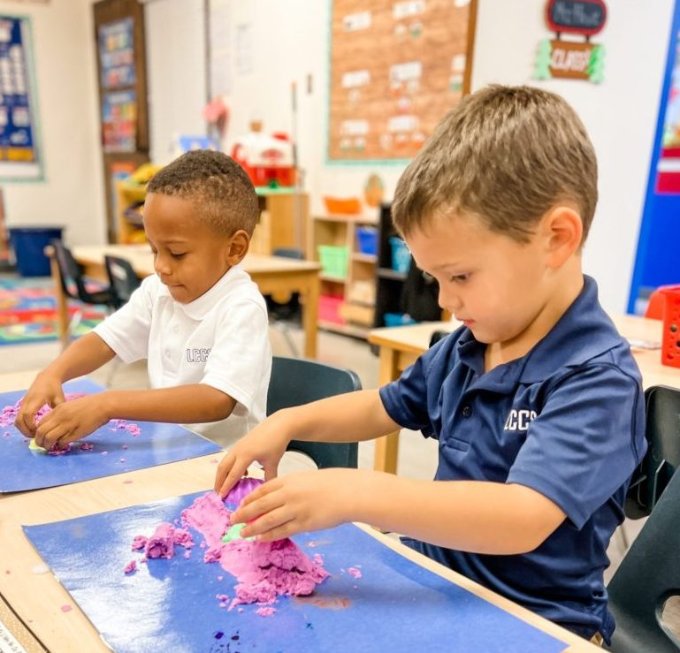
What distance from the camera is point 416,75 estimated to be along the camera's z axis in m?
4.47

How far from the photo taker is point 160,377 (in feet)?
4.68

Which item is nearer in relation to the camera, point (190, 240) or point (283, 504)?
point (283, 504)

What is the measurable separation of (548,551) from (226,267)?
2.80ft

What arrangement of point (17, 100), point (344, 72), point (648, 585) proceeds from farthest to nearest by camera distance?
point (17, 100) > point (344, 72) > point (648, 585)

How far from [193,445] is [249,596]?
44 centimetres

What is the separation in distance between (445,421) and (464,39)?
12.3ft

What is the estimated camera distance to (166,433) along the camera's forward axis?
1114 millimetres

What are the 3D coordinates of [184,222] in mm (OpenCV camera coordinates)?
(-290, -195, 1252)

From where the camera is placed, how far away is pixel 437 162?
72 centimetres

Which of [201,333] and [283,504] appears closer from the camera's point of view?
[283,504]

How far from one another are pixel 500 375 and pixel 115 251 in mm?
3593

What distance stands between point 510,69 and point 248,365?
203 cm

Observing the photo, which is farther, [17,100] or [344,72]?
[17,100]

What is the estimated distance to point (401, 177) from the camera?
0.77 meters

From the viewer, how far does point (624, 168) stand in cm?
301

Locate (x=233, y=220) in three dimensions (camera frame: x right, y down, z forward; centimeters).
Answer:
(-21, -21, 133)

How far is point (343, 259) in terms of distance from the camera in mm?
5113

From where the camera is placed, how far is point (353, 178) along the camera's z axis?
5062 mm

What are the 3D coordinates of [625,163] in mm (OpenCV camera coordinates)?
(1278, -728, 3004)

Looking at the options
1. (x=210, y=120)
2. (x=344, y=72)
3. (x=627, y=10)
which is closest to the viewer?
(x=627, y=10)

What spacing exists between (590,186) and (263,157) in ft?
15.5

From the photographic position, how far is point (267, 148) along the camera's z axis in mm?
5207
